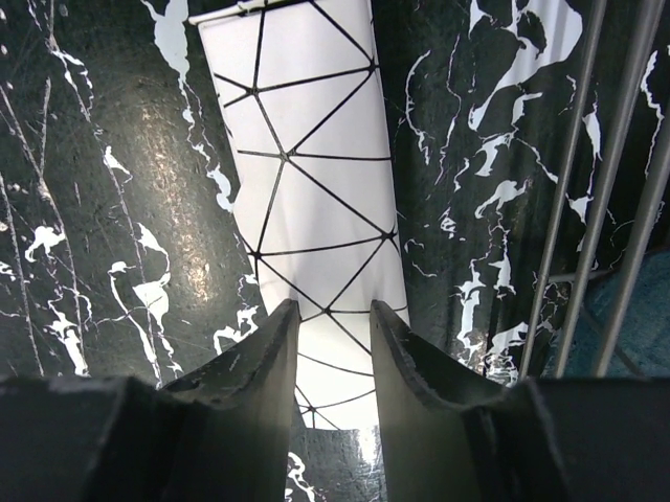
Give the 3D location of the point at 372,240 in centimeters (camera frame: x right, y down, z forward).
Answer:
(1.1, -0.5, 13.7)

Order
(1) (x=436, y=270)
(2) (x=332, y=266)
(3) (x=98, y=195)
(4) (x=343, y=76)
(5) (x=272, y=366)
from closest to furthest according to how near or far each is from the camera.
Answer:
(5) (x=272, y=366) < (4) (x=343, y=76) < (2) (x=332, y=266) < (3) (x=98, y=195) < (1) (x=436, y=270)

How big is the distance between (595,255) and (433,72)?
11.2cm

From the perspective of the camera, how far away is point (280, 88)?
0.113 meters

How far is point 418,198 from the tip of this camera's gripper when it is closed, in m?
0.058

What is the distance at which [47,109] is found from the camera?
14.5 centimetres

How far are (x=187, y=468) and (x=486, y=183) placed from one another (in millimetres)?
151

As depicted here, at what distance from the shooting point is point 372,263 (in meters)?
0.140

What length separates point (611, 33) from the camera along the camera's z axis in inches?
5.58

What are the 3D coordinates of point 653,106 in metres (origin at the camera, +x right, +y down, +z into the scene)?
(0.119, -0.057, 0.154)

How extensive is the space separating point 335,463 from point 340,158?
0.642 feet

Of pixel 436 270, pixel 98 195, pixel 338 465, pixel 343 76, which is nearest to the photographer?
pixel 343 76

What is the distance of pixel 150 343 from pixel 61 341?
0.137 feet

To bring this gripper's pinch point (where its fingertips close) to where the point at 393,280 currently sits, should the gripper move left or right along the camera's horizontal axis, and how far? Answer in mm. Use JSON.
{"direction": "right", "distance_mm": 21}

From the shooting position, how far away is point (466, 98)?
150 millimetres

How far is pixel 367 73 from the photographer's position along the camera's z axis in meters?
0.114

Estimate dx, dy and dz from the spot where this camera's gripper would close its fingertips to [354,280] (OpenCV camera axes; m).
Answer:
(0.007, -0.011, -0.007)

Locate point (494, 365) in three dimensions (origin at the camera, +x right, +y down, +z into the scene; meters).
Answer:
(0.081, 0.057, 0.213)

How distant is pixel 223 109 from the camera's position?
11.9 centimetres

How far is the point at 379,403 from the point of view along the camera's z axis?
124mm

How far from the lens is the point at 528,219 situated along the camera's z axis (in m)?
0.174

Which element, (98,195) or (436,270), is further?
(436,270)

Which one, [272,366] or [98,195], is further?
[98,195]

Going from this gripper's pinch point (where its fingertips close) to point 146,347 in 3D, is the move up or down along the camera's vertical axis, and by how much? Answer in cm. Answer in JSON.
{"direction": "down", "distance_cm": 2.5}

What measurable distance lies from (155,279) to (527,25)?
0.176m

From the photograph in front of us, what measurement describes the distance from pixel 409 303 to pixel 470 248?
0.038m
